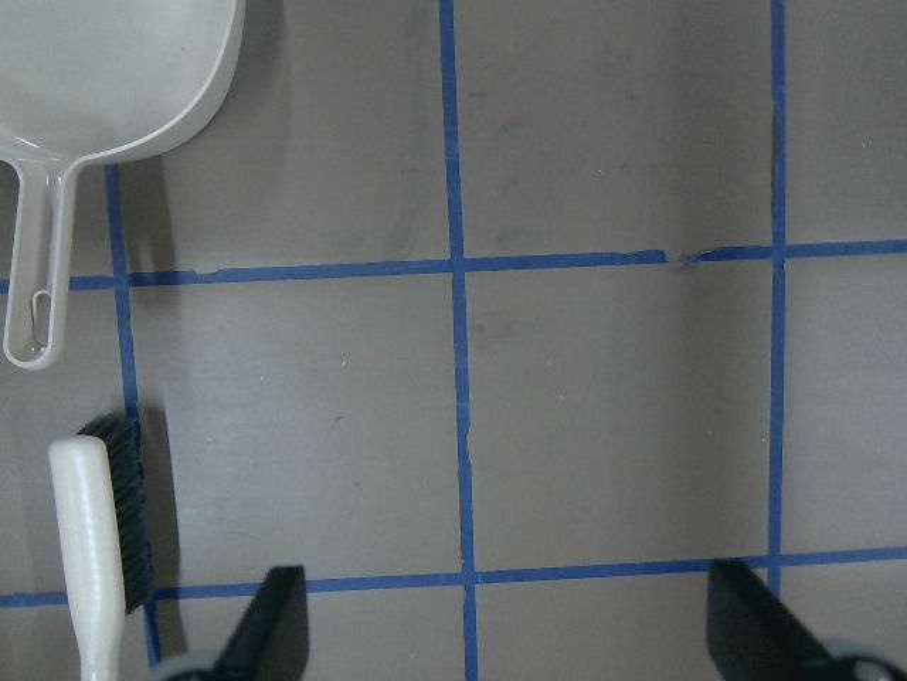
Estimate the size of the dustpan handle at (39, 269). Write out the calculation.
Real span ≈ 12.6 cm
Edge pixels: (32, 369), (47, 164)
Apparent span = √((47 − 32)² + (369 − 164)²) = 206 px
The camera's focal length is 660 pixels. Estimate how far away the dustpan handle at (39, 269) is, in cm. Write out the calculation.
Depth = focal length × real span ÷ apparent span = 660 × 12.6 ÷ 206 = 40.4 cm
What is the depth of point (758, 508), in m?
0.508
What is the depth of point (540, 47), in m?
0.465
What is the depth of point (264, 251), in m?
0.477
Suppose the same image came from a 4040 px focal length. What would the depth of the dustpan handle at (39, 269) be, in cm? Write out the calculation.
Depth = focal length × real span ÷ apparent span = 4040 × 12.6 ÷ 206 = 247.1 cm
